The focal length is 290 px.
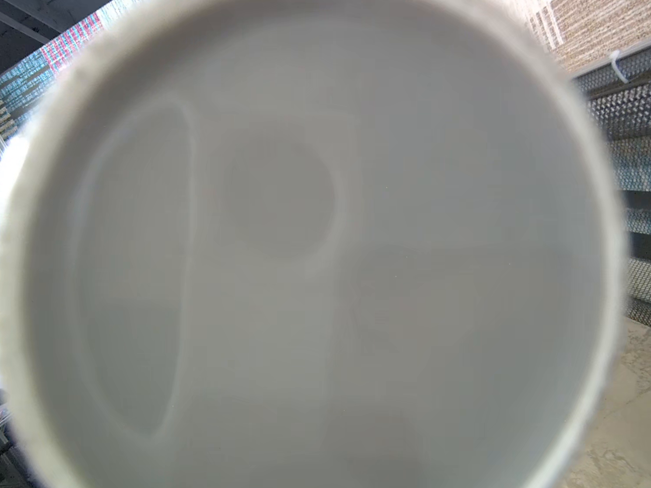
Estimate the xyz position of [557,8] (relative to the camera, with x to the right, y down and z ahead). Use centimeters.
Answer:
(35.6, -34.0, 47.1)

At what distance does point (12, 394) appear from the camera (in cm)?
5.5

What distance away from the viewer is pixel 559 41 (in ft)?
1.62

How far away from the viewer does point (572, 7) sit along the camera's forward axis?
17.82 inches

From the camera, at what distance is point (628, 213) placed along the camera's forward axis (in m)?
0.52

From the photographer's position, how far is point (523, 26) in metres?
0.54

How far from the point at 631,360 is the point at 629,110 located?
1.223 feet

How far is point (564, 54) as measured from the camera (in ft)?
1.62

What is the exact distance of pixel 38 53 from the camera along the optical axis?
0.61 metres

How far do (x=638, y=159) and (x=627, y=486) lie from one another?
0.42m

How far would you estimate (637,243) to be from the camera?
1.664 feet

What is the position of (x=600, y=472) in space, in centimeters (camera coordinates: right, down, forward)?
(32.5, 25.3, 35.9)

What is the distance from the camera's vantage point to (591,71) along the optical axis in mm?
436

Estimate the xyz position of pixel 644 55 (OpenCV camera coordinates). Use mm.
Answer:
(375, -208, 365)
